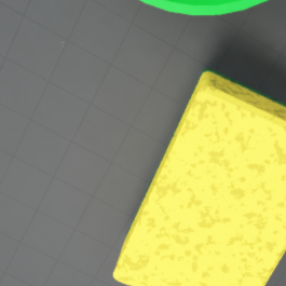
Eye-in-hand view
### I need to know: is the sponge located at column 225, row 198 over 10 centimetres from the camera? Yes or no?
yes

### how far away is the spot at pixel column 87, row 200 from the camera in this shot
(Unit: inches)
The camera is 9.4 inches from the spot at pixel column 87, row 200.

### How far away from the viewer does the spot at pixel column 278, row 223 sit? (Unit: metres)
That's 0.193 metres.

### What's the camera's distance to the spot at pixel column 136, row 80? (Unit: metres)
Its depth is about 0.217 metres.

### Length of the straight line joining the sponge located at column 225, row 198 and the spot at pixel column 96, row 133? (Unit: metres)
Best guess: 0.064 metres.

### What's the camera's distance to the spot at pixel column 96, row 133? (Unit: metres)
Roughly 0.227 metres.

